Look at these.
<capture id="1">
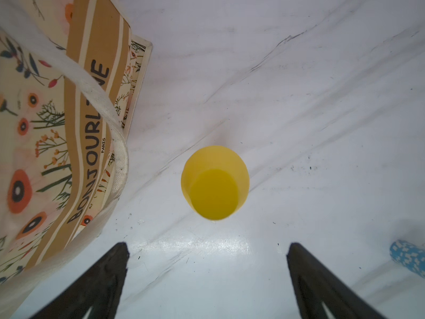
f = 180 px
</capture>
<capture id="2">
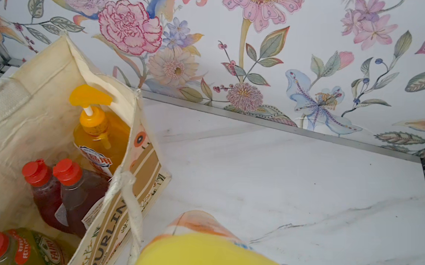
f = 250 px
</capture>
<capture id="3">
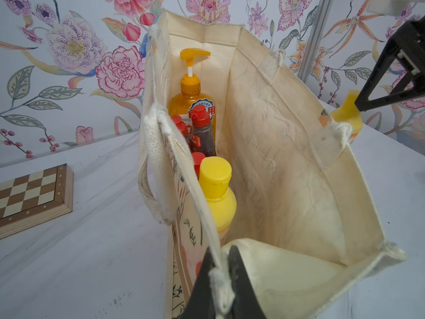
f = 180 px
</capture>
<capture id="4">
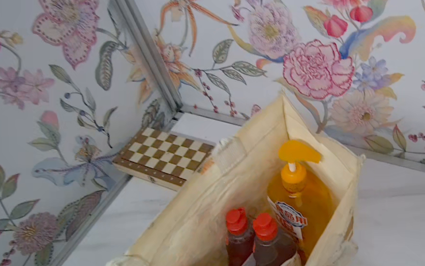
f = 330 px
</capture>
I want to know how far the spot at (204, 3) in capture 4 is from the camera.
71.9cm
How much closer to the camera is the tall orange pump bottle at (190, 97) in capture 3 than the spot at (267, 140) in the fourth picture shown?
11.3cm
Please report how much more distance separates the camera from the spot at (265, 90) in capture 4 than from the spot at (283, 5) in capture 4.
16.4cm
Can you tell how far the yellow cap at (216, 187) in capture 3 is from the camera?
14.7cm
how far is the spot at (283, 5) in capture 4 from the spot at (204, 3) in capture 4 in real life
17.8cm
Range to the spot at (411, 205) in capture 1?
32.7cm
